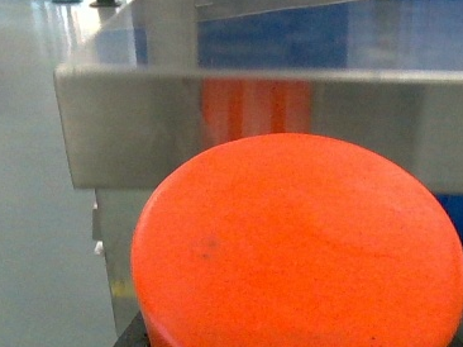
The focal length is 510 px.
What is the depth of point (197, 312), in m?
0.064
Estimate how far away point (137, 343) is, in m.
0.074
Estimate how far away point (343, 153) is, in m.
0.076
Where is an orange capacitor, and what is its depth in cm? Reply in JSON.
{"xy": [297, 312], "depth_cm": 6.6}
